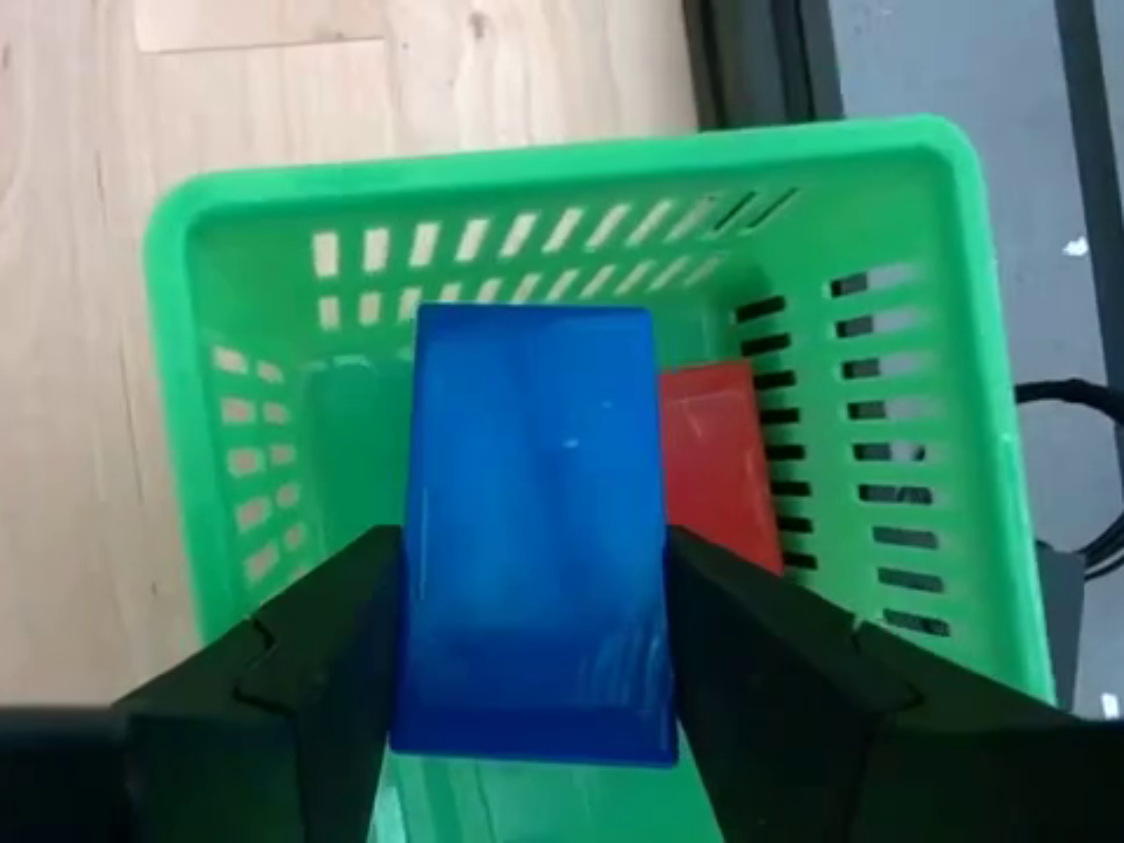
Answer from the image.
Planning a pinch grasp on the blue block: how wide is it, in centimeters? Roughly is fine. -> It measures about 3 cm.
How long is the blue block at its longest point, in centimeters? Roughly is fine. -> About 6 cm, I think.
What's the distance from my viewpoint to the blue block, in centimeters? Roughly is fine. -> The blue block sits about 10 cm away.
Distance, the green basket at (225, 469) to the blue block at (535, 528), in centimeters? Roughly is fine. -> The distance is about 4 cm.
